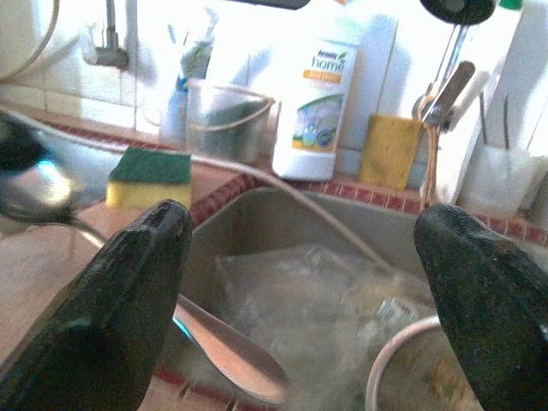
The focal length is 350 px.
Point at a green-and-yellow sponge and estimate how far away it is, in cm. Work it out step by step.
Position in the image: (147, 175)
Edges: (109, 177), (189, 177)
Apparent size = 189 - 109 = 80 px
True size ≈ 6.5 cm
Depth = focal length × true size / apparent size = 350 × 6.5 / 80 = 28.4 cm
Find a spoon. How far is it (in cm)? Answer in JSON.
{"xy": [37, 188], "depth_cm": 16.1}
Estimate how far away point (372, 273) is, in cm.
40.1
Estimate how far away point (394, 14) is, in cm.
43.1
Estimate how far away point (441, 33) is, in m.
0.421
